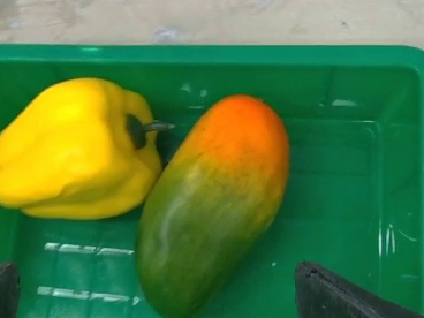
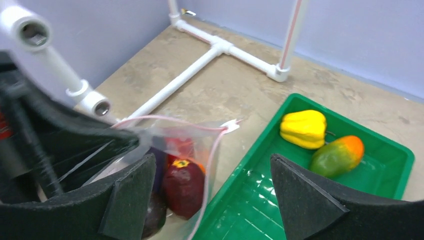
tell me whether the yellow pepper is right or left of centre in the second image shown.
right
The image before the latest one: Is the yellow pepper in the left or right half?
left
